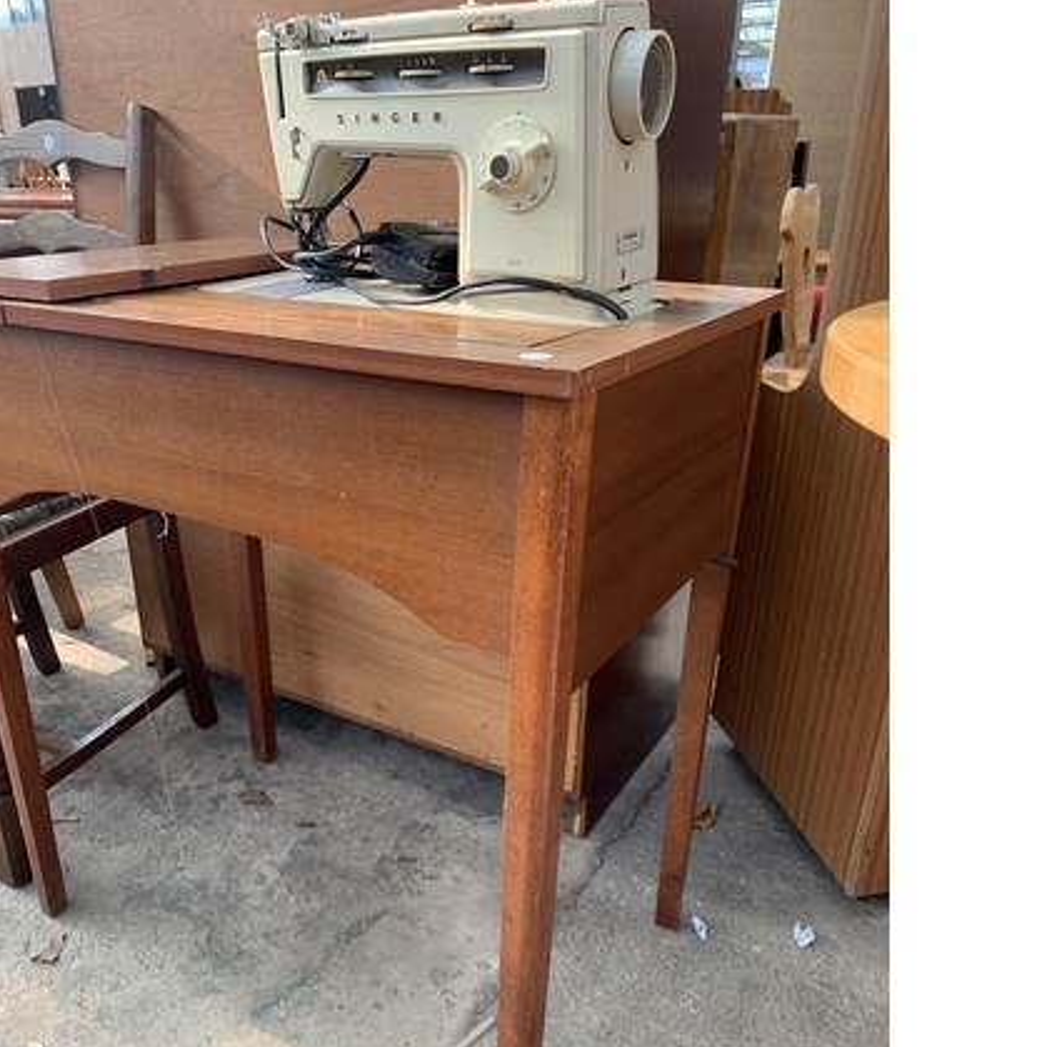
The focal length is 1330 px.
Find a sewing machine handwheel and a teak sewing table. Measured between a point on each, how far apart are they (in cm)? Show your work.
Sewing machine handwheel: pixel (640, 83), depth ≈ 102.2 cm
Teak sewing table: pixel (381, 496), depth ≈ 100.9 cm
Gap across the image ≈ 37.6 cm
Depth gap = 102.2 - 100.9 = 1.3 cm
Total distance = √(gap across the image² + depth gap²) = √(37.6² + 1.3²) = 37.6 cm
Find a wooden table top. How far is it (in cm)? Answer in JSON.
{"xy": [336, 328], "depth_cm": 102.7}
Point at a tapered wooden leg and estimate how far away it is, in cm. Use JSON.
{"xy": [538, 758], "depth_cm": 101.9}
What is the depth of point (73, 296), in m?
1.17
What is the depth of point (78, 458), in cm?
120.7
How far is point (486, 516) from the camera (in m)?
0.97
